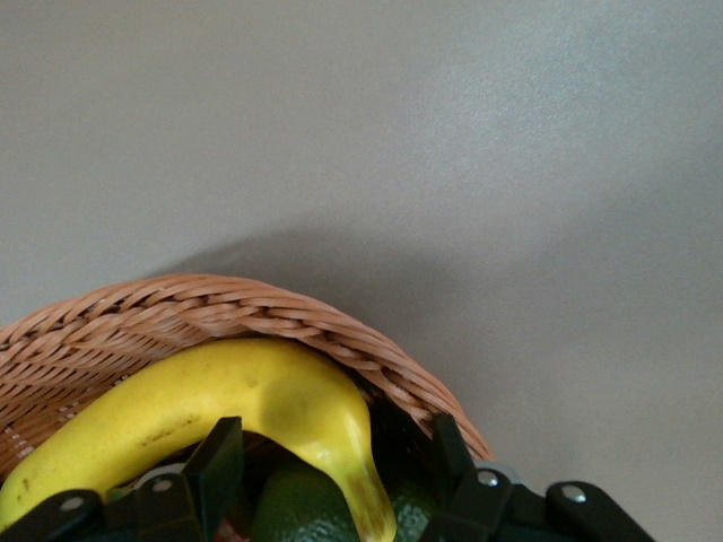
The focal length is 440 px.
<question>What is the distance between the camera and the point at x=99, y=372? Report lengths in cm. Format: JSON</question>
<answer>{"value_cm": 20.7}</answer>
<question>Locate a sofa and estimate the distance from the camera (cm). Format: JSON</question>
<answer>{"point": null, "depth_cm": null}</answer>
